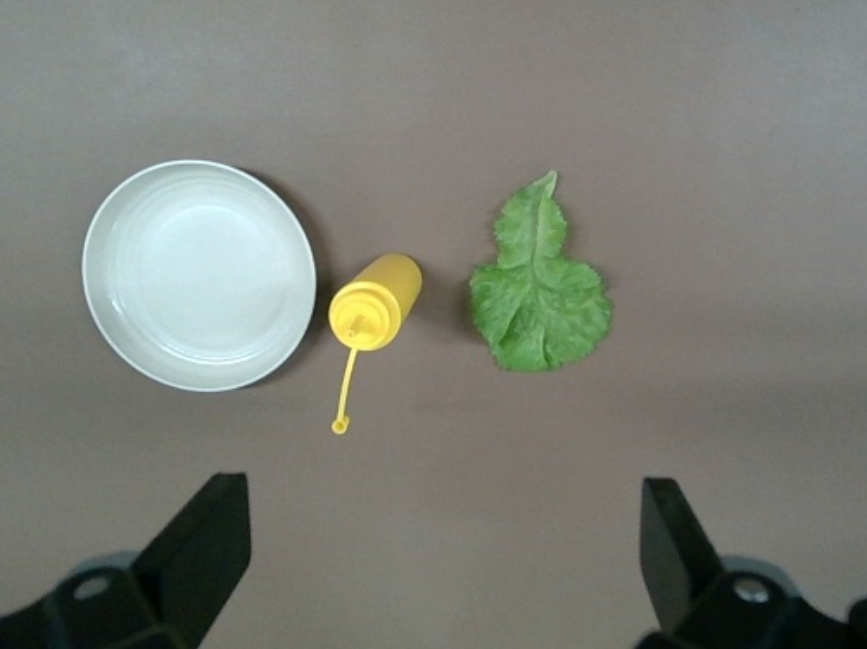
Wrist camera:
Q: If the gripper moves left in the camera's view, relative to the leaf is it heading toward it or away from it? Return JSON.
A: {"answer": "away from it"}
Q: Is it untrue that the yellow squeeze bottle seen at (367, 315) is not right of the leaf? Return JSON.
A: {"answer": "no"}
